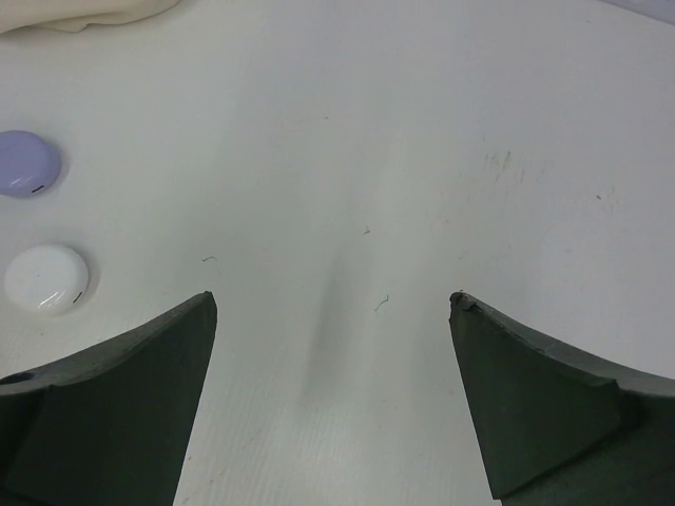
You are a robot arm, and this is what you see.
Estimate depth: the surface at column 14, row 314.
The camera sees the surface at column 14, row 314 at a depth of 27.5 cm.
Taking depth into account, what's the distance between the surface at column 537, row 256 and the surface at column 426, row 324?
Between the surface at column 537, row 256 and the surface at column 426, row 324, the distance is 11.9 cm.
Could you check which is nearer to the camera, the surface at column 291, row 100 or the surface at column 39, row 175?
In the depth comparison of the surface at column 291, row 100 and the surface at column 39, row 175, the closer one is the surface at column 39, row 175.
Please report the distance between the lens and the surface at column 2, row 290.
From the lens, the surface at column 2, row 290 is about 27.8 cm away.
